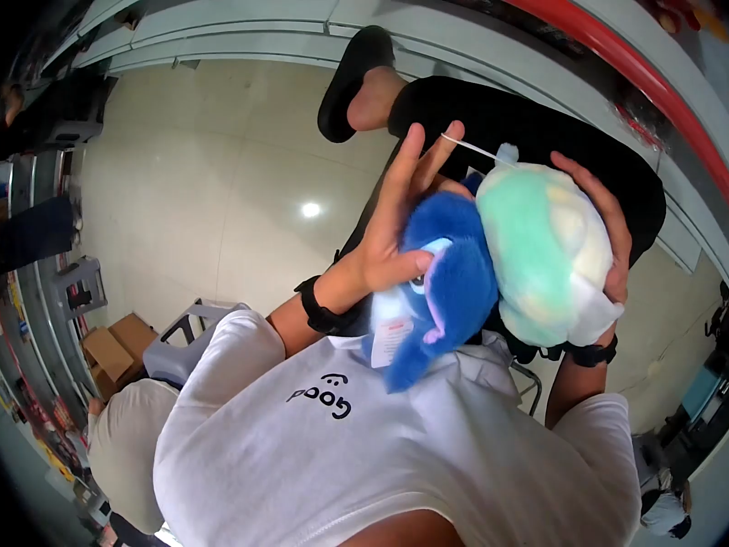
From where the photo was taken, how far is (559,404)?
1.009 feet

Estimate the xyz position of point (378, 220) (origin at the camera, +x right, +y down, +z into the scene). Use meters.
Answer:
(0.011, -0.042, 0.223)

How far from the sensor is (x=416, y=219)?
8.52 inches

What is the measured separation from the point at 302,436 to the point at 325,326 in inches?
5.74

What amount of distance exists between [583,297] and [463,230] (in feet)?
0.33

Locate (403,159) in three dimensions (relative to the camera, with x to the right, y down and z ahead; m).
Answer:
(0.026, -0.079, 0.181)

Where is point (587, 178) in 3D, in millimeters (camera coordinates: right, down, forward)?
(172, -75, 157)

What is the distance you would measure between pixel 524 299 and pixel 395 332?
0.389ft

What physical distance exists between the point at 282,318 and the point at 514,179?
0.30m

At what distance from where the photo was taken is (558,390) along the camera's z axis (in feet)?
1.04

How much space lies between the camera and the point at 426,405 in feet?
0.85

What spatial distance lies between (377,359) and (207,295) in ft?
4.06

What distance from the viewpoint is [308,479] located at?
0.16m

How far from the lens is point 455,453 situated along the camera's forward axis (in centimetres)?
19.7

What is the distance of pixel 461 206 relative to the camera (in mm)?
204

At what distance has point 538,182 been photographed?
0.534 feet

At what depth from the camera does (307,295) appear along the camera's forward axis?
0.32 m
